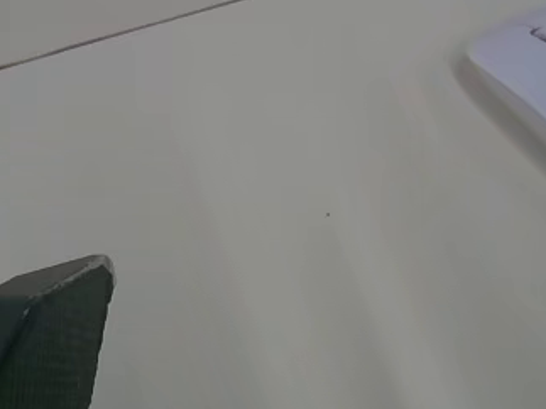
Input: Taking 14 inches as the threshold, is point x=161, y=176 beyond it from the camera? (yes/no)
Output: no
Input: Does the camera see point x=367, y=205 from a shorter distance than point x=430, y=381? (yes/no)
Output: no
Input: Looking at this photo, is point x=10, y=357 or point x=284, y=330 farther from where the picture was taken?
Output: point x=284, y=330
